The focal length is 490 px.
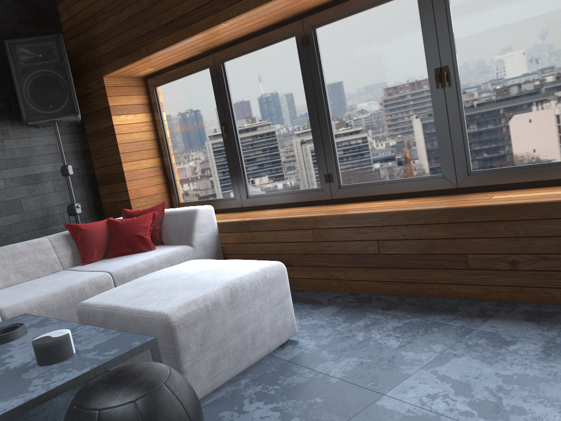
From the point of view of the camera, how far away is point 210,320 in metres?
2.13

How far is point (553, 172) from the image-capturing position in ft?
9.00

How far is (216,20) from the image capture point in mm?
3466

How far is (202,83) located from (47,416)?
3223mm

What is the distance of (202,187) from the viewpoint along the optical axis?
4.63m

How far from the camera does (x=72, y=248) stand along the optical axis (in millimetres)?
3671

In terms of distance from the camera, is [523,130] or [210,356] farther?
[523,130]

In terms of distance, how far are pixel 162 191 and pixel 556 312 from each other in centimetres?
364

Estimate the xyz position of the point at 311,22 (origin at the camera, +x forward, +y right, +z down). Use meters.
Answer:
(3.51, 0.22, -1.35)

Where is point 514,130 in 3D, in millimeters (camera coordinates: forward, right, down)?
(2841, 1366, -463)

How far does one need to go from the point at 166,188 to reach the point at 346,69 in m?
2.34

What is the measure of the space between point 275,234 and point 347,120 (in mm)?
975

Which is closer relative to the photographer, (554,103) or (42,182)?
(554,103)

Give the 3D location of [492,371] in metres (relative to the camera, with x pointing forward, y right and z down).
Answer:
(1.93, 0.84, 0.64)

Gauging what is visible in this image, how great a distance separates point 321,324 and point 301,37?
209 centimetres

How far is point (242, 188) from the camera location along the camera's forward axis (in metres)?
4.28

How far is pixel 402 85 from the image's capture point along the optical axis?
10.5 feet

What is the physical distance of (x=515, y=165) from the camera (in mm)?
2875

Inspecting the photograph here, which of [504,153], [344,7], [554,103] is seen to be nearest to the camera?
[554,103]

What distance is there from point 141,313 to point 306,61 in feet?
7.54

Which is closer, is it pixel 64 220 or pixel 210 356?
pixel 210 356

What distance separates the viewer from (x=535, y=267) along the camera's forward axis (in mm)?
2476

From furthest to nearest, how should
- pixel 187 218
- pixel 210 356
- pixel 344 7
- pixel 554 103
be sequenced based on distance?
pixel 187 218 → pixel 344 7 → pixel 554 103 → pixel 210 356
